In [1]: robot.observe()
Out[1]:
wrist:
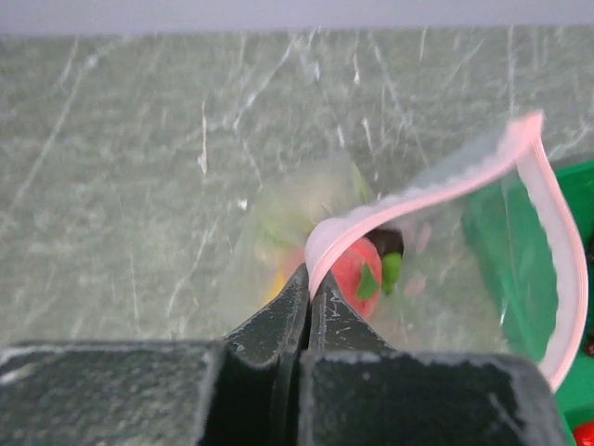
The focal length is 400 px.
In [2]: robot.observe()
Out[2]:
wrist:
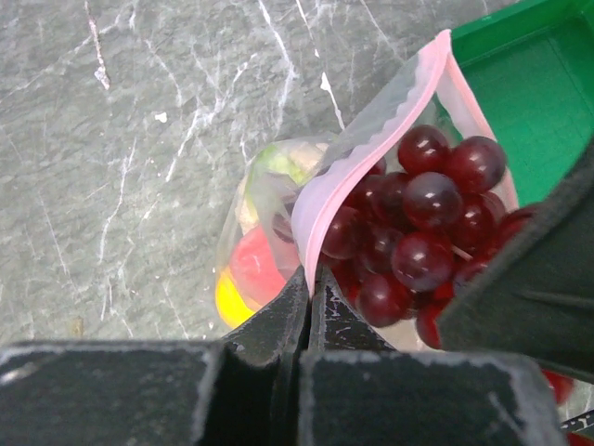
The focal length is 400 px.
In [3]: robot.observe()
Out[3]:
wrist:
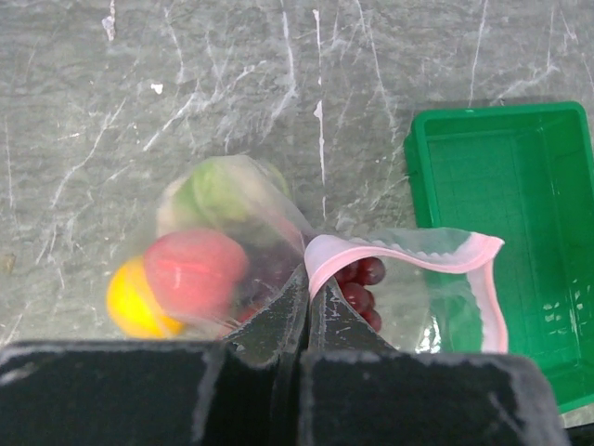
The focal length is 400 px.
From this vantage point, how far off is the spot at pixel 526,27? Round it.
It's roughly 0.54 m from the lens.

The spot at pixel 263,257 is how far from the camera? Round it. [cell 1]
It's about 0.50 m away.

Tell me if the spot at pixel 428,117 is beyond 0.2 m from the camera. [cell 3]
Yes.

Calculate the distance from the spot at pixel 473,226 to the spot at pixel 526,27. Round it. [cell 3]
Roughly 0.30 m in a straight line.

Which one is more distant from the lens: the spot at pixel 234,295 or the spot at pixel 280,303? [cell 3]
The spot at pixel 234,295 lies farther out.

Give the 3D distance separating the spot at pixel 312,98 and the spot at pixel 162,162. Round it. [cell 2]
My estimate is 0.17 m.

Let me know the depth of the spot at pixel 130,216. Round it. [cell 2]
0.42 m.

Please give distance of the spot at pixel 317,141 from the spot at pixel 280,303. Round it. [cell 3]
~0.39 m

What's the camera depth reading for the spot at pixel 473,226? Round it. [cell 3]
I'd estimate 0.50 m.

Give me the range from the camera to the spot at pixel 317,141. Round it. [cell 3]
Depth: 0.47 m.

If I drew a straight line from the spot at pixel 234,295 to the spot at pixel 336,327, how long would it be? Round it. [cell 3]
My estimate is 0.20 m.

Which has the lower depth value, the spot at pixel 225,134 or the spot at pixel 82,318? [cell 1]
That would be the spot at pixel 82,318.

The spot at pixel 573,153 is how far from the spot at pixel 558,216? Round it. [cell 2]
0.41 m

